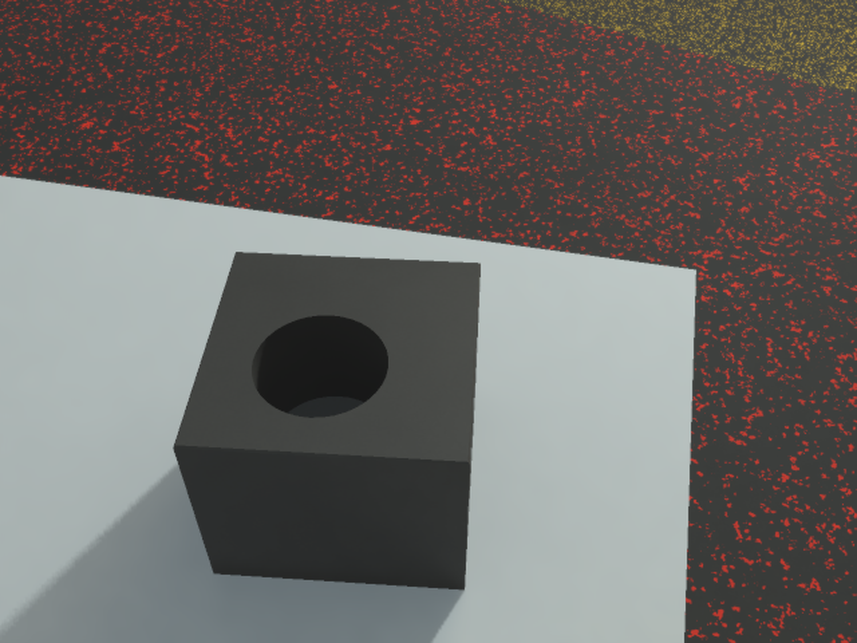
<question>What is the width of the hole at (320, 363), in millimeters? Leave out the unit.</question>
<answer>33</answer>
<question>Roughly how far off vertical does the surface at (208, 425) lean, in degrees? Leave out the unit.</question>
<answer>90</answer>
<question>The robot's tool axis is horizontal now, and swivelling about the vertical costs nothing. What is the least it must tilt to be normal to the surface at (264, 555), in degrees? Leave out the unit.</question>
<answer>0</answer>
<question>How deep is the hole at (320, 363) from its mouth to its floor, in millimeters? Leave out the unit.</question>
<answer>32</answer>
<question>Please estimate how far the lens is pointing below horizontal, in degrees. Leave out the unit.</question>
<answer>46</answer>
